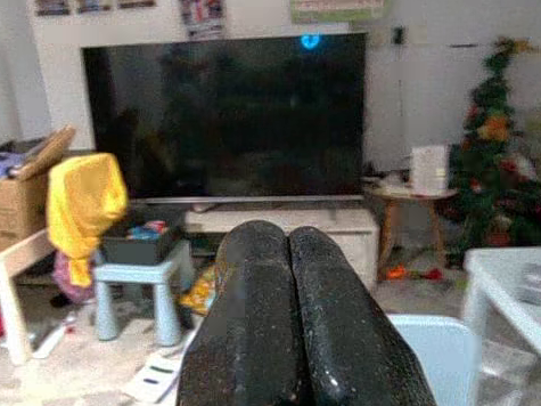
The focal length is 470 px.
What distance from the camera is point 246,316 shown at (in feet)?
0.214

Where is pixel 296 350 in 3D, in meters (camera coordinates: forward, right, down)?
(0.062, 0.003, 0.020)

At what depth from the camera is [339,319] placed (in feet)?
0.213

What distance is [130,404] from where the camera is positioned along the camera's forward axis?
1.282 metres

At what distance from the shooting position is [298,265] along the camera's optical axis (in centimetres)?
7.9

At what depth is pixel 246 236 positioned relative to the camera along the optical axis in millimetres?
94

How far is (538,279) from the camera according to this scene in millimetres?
986

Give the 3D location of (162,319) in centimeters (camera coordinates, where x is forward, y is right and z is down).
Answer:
(150.2, -35.5, 38.3)

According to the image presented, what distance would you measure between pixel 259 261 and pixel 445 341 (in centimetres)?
60.5

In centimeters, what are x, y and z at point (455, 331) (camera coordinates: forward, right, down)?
(61.2, 24.0, 16.7)

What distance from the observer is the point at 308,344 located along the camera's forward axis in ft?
0.206

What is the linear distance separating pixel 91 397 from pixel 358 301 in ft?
4.769

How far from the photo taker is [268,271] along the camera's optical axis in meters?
0.075

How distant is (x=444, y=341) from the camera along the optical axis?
24.10 inches
